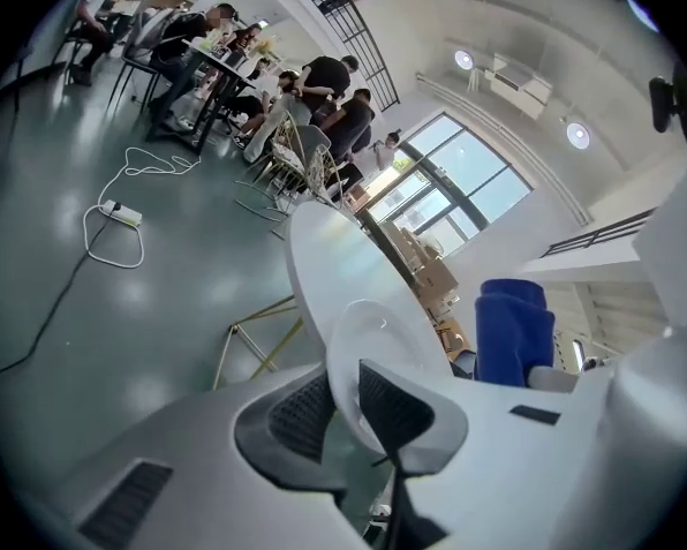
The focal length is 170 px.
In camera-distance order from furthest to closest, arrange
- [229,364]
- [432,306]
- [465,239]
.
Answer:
[465,239] → [432,306] → [229,364]

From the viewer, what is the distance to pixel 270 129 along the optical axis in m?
1.494

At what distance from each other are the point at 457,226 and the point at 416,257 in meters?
2.285

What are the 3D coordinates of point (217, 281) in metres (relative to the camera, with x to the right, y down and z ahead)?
(-0.608, 0.031, 0.732)

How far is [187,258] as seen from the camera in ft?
2.174

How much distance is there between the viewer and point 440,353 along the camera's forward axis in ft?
1.330

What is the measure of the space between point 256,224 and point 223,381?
109.6 centimetres

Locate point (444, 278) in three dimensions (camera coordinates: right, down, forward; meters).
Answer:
(1.624, 0.051, 2.567)

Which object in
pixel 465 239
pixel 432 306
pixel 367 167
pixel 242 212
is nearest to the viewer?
pixel 242 212

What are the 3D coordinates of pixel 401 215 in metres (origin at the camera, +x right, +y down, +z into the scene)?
(1.624, -1.684, 4.593)

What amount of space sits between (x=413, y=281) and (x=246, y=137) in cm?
286.5

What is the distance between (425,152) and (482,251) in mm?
3279

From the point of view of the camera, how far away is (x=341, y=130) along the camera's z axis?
1.583m

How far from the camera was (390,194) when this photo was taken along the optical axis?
15.676 feet

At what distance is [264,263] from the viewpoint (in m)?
1.065

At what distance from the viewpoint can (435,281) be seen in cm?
264.2

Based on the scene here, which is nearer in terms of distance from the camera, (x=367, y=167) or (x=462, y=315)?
(x=367, y=167)

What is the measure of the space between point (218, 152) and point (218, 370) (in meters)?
2.004

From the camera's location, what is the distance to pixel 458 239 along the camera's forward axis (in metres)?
3.849

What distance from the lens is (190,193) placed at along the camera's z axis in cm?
85.5

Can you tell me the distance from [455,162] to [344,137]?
4127 millimetres

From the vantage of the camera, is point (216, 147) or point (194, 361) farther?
point (216, 147)

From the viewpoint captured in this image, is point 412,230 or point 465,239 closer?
point 465,239
